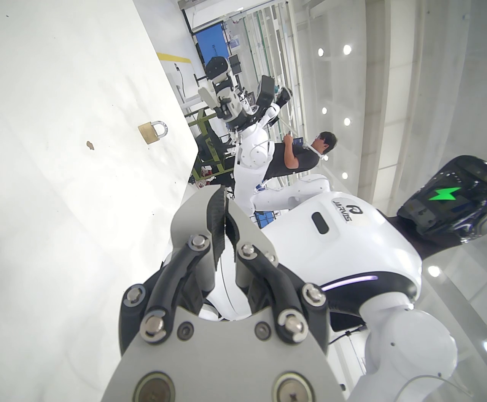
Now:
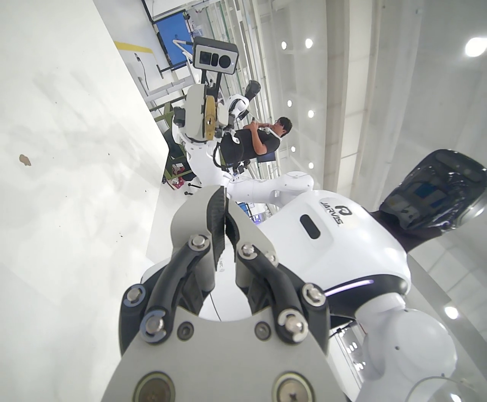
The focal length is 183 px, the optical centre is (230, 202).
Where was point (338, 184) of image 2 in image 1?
[374, 197]
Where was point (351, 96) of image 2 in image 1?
[392, 104]
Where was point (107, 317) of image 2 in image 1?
[134, 271]
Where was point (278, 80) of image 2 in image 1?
[313, 87]
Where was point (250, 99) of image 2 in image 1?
[281, 105]
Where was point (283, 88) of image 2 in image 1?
[318, 95]
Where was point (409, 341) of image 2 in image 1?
[406, 338]
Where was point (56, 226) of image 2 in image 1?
[106, 195]
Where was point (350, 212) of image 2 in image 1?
[361, 211]
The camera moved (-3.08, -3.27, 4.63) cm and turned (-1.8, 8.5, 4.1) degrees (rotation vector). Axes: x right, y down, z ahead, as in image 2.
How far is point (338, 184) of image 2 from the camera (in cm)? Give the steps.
Match in image 1: (374, 197)
Lens distortion: too large to triangulate
Estimated depth ≈ 473.4 cm
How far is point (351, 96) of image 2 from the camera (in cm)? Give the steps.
Match in image 1: (392, 104)
Lens distortion: too large to triangulate
Estimated depth ≈ 350.8 cm
